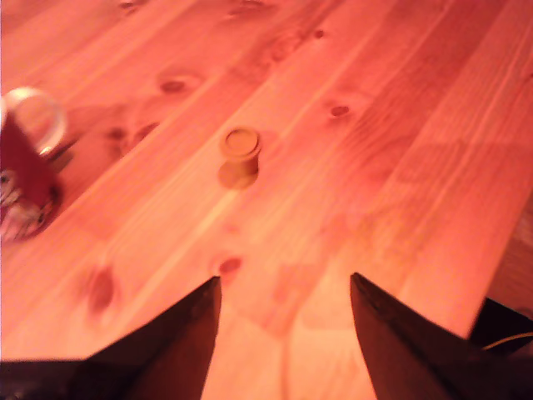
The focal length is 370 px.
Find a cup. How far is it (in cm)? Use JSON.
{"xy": [30, 191], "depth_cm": 25.1}
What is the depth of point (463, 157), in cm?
28.2
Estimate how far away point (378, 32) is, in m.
0.361
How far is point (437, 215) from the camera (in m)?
0.259
